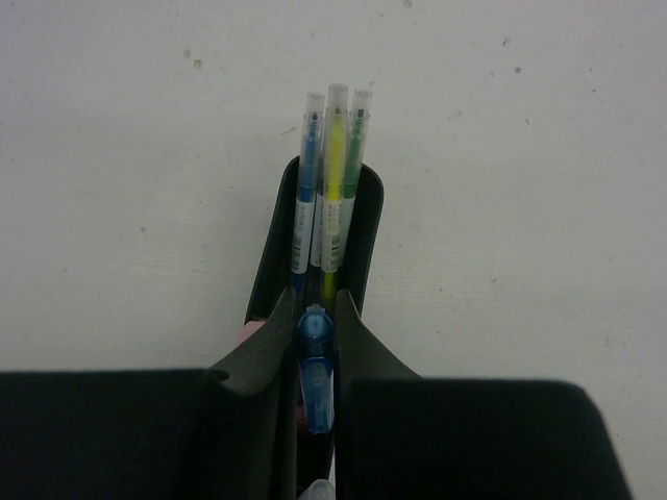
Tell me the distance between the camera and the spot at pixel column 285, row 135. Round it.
31cm.
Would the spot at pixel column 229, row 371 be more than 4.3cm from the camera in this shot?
yes
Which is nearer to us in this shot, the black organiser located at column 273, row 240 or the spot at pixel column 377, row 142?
The black organiser located at column 273, row 240 is nearer the lens.
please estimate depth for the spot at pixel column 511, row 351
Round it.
It's 30cm away.
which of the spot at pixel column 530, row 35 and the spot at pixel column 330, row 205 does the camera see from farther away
That's the spot at pixel column 530, row 35.
